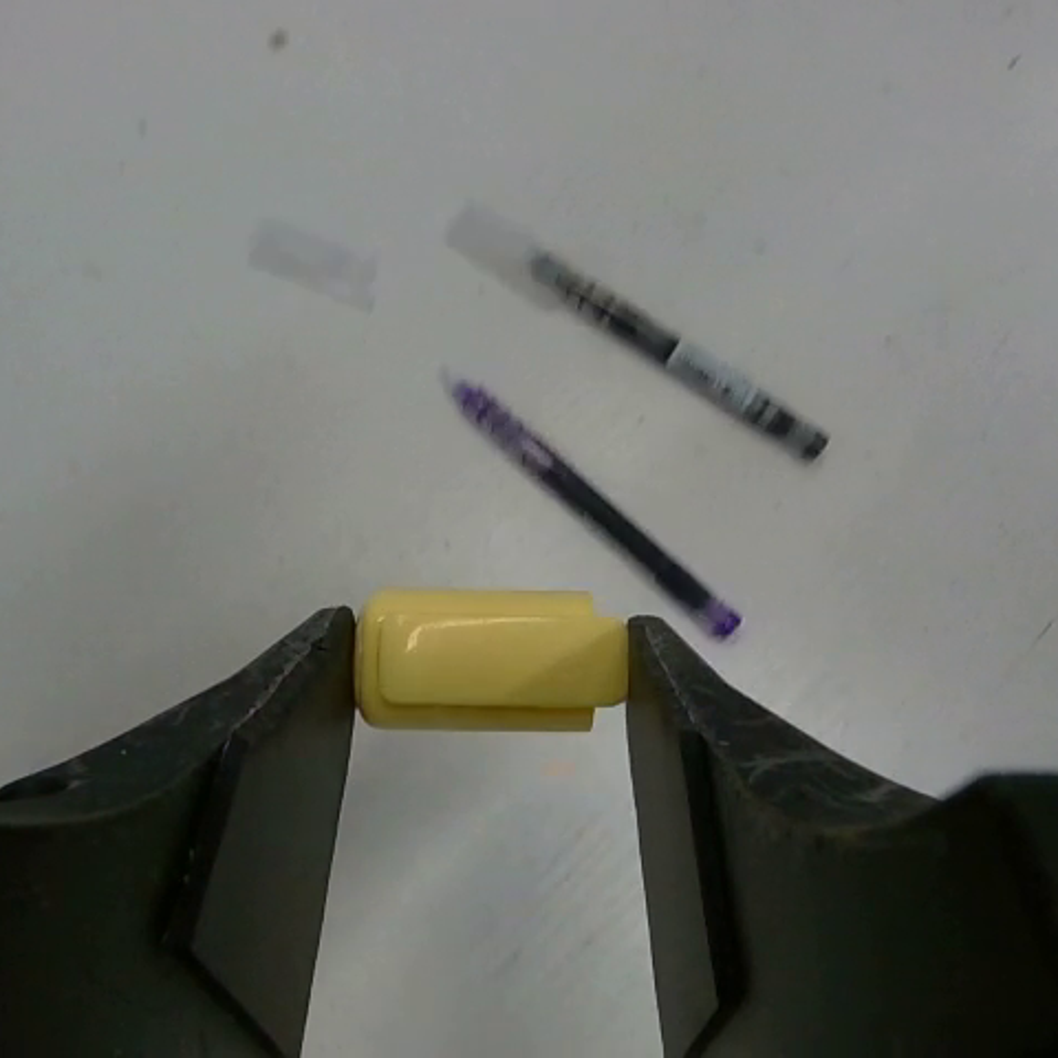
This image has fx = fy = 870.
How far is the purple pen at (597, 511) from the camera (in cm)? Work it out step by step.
Physical span ≈ 12.2 cm
Endpoints: (444, 375), (732, 631)
Span in the image = √((732 - 444)² + (631 - 375)²) = 385 px
Depth = focal length · physical span / span in the image = 870 · 12.2 / 385 = 27.6 cm
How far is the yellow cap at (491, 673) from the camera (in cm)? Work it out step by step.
Physical span ≈ 2.2 cm
Endpoints: (491, 591), (491, 728)
Span in the image = 728 - 591 = 137 px
Depth = focal length · physical span / span in the image = 870 · 2.2 / 137 = 14.0 cm
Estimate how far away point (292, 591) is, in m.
0.26
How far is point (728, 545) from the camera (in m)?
0.28
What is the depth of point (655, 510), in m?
0.28
